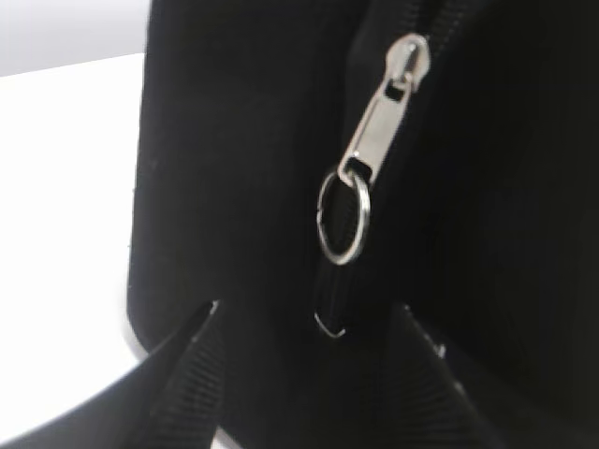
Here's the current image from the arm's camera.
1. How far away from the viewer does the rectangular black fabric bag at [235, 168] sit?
137 millimeters
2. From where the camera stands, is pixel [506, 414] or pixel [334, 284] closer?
pixel [506, 414]
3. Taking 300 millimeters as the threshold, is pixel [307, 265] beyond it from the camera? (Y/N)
N
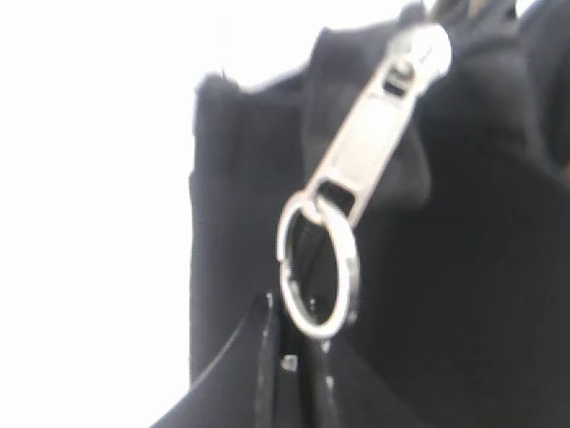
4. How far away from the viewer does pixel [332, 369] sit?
84 millimeters
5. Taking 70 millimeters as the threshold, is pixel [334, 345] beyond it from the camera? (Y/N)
Y
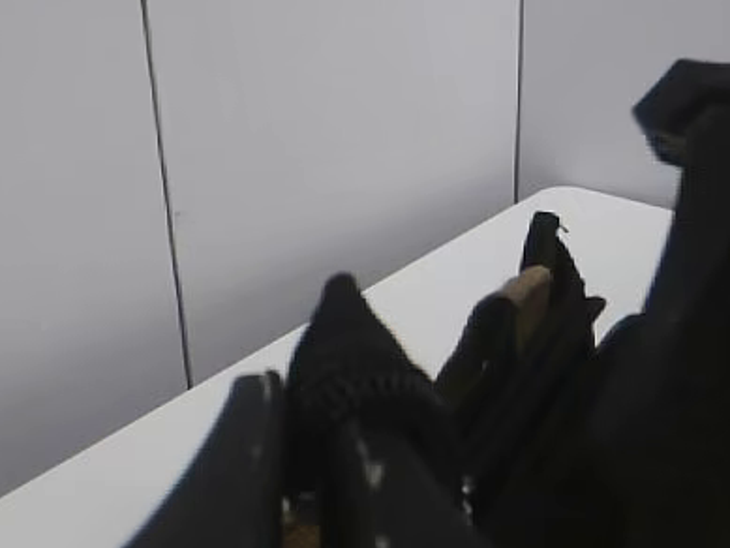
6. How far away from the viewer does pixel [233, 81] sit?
589 millimeters
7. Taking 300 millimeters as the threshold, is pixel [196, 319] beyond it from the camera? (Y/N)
Y
